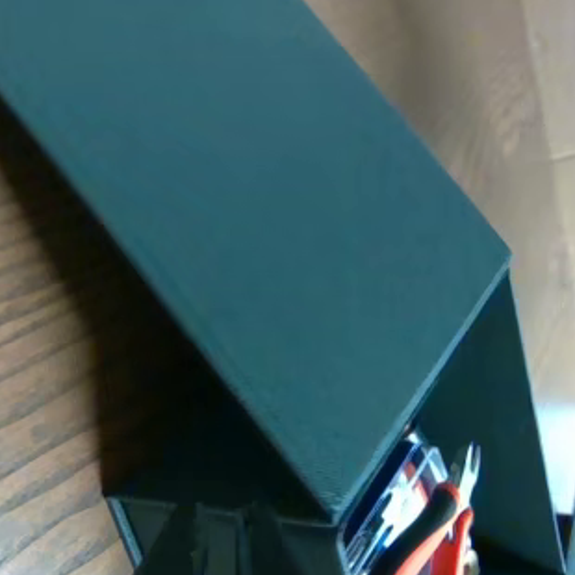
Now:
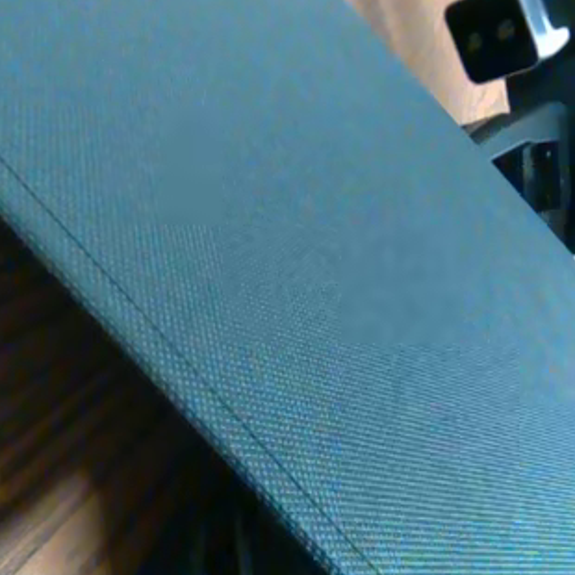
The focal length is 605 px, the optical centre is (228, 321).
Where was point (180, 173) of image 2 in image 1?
[142, 134]
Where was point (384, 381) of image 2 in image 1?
[257, 263]
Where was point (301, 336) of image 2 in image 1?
[203, 229]
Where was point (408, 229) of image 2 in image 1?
[312, 185]
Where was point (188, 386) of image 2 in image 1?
[123, 236]
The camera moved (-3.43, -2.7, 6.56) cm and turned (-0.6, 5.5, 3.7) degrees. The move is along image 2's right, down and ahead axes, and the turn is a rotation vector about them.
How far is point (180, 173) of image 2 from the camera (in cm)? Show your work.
Same point in image 1: (142, 134)
Lens distortion: small
With the camera's turn undone = (142, 134) rotated by (0.6, -5.5, -3.7) degrees = (69, 131)
Parallax in x = 69 - 180 = -111 px
Pixels from centre = 69 - 228 = -159 px
Depth = (focal length * move right - pixels from centre * move ahead) / parallax = (605 * (-3.43) - (-159) * 6.56) / (-111) = (-2075.15 - (-1043.04)) / (-111) = -1032.11 / (-111) = 9.3 cm
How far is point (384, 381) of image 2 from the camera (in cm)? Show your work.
Same point in image 1: (257, 263)
Lens distortion: small
With the camera's turn undone = (257, 263) rotated by (0.6, -5.5, -3.7) degrees = (195, 257)
Parallax in x = 195 - 384 = -189 px
Pixels from centre = 195 - 228 = -33 px
Depth = (focal length * move right - pixels from centre * move ahead) / parallax = (605 * (-3.43) - (-33) * 6.56) / (-189) = (-2075.15 - (-216.48)) / (-189) = -1858.67 / (-189) = 9.8 cm
